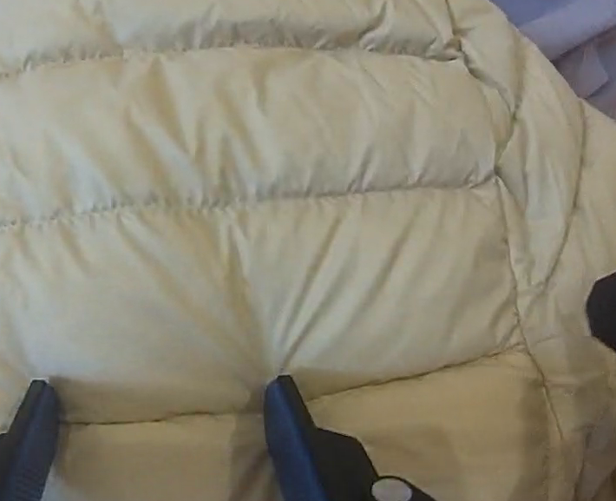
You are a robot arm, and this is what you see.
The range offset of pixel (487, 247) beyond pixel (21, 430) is six centimetres.
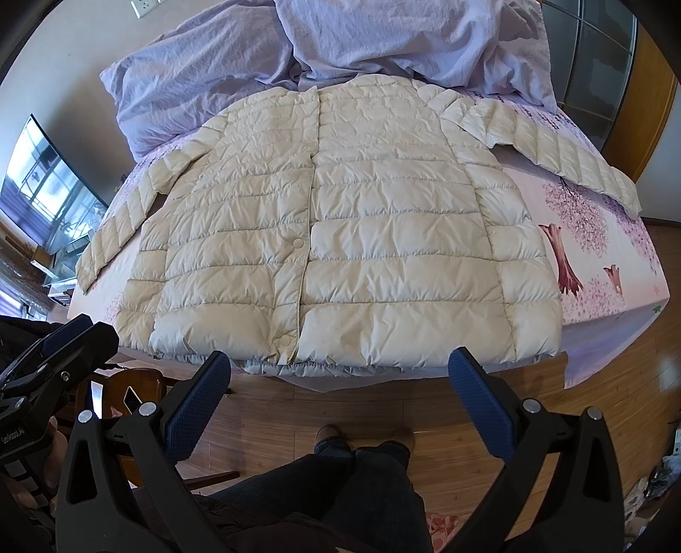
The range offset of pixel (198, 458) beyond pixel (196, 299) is sixty-three centimetres.
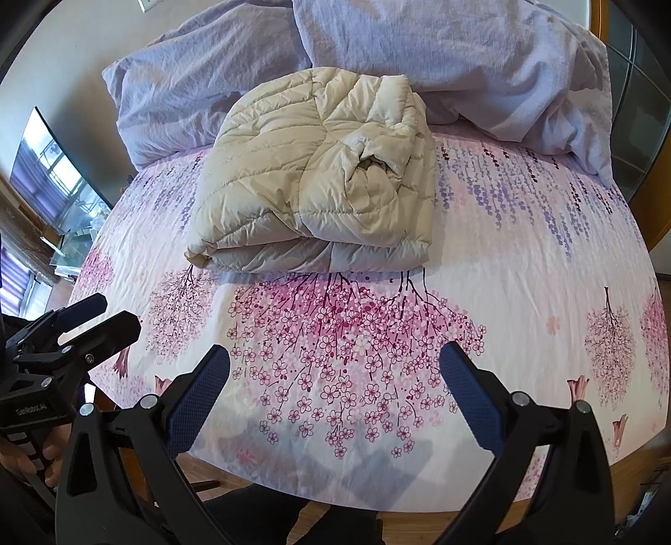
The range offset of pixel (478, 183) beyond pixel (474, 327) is nine centimetres.
